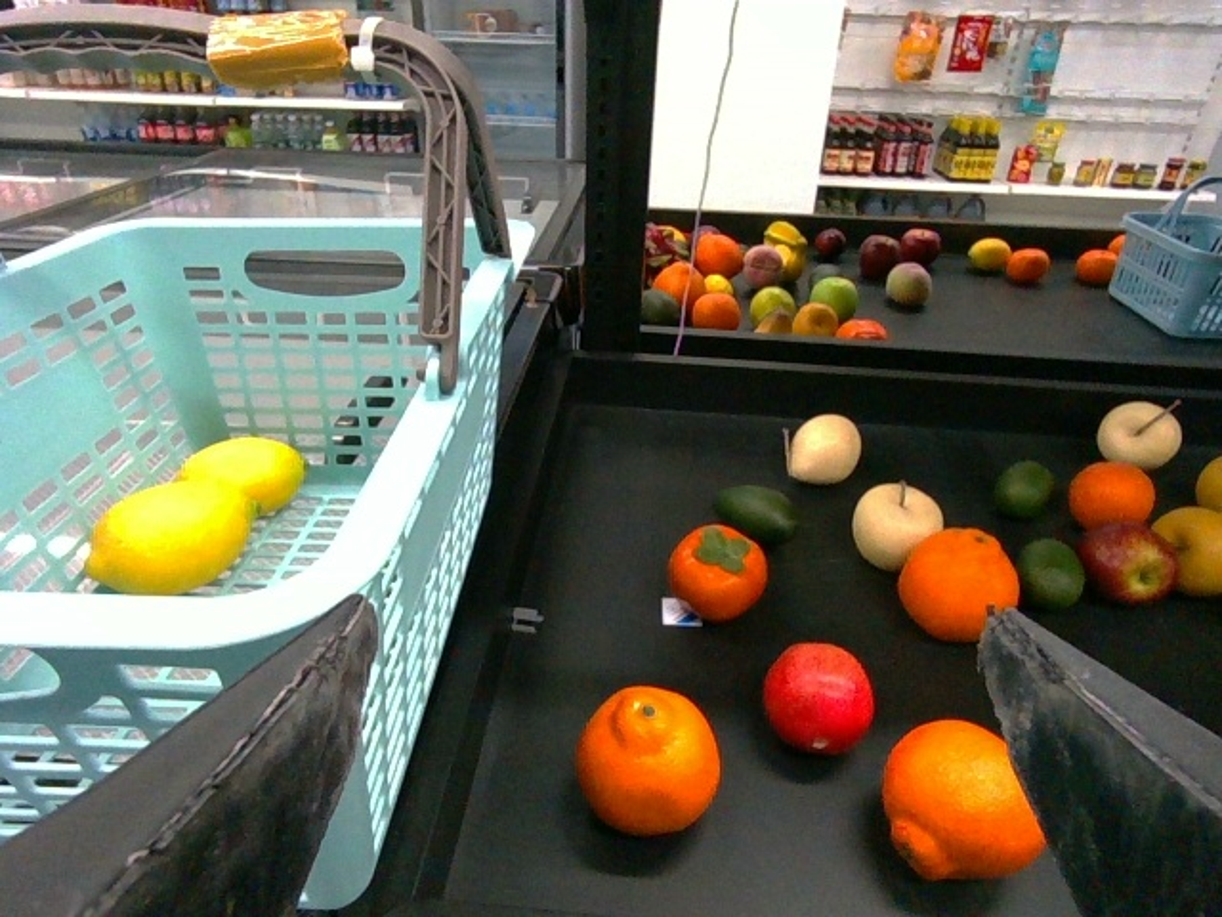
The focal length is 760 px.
grip width for the red fruit ... 8.1 cm
viewer distance to the pale teal basket ... 21.9 cm
straight-line distance the black shelf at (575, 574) to the pale teal basket at (413, 497) ... 52.3 cm
the red fruit depth from viewpoint ... 53.8 cm
